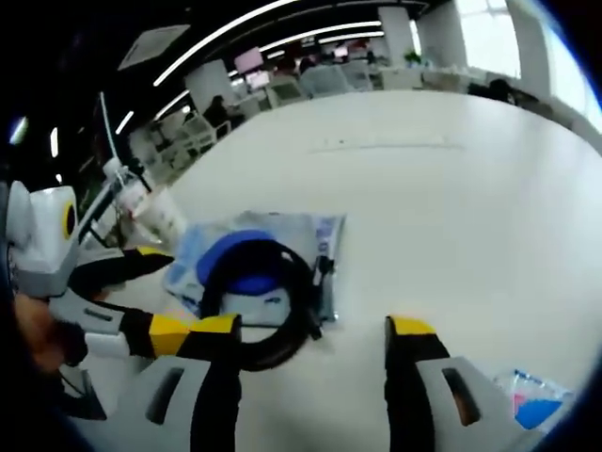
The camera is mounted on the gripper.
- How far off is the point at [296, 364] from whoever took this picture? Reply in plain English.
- The estimated depth of the point at [296, 364] from the camera is 12 cm.
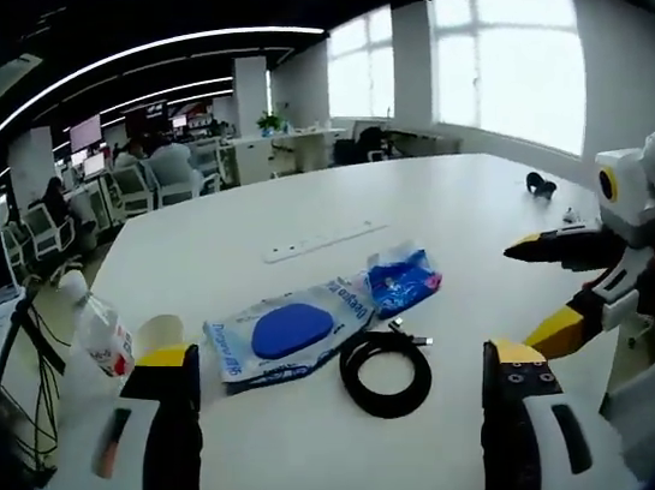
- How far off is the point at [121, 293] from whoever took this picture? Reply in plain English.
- The estimated depth of the point at [121, 293] from the camera is 39 cm.
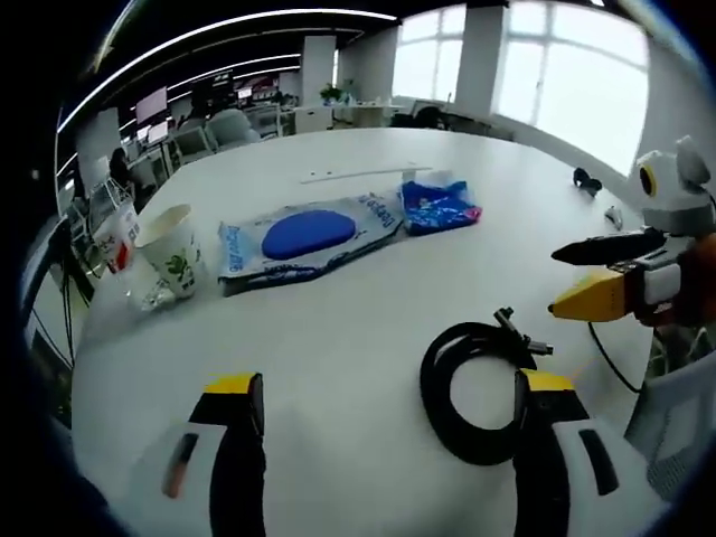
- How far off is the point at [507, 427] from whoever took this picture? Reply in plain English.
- The estimated depth of the point at [507, 427] from the camera is 12 cm.
